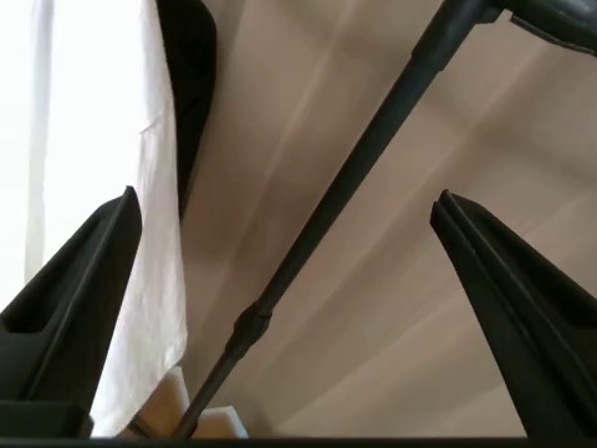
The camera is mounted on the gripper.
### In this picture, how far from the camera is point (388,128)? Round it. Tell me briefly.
In camera coordinates, point (388,128) has a depth of 0.27 m.

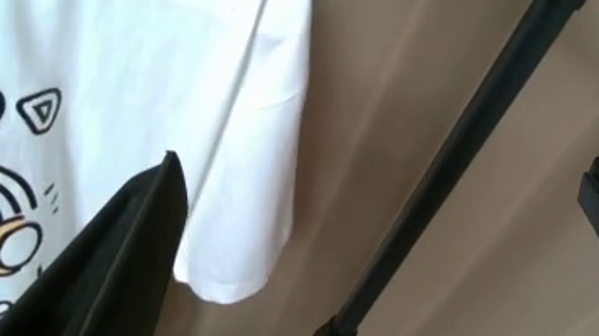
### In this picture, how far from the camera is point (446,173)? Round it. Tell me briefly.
In camera coordinates, point (446,173) has a depth of 0.30 m.

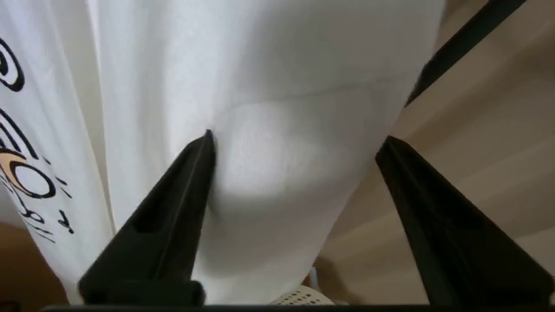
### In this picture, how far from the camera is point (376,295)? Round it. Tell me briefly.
In camera coordinates, point (376,295) has a depth of 0.85 m.

